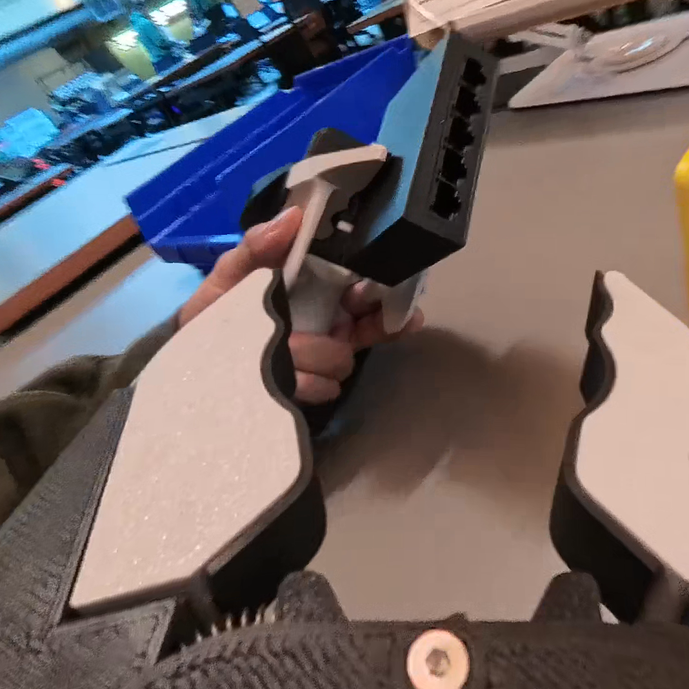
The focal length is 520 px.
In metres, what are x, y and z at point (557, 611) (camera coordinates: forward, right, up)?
(0.057, 0.025, -0.029)

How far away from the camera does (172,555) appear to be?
71 mm

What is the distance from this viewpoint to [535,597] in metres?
0.171

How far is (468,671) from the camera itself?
0.052 m

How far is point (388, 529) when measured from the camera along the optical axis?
0.226 metres

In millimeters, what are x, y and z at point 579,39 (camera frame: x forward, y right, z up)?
(480, 251, 321)

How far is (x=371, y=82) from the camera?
49.3 centimetres

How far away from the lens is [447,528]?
8.24 inches

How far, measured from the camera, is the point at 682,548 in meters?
0.059

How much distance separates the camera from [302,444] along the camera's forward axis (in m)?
0.082

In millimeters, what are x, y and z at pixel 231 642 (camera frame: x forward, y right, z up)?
(57, -10, -29)

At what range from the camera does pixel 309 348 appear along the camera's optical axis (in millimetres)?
246

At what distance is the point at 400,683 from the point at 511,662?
0.035 feet
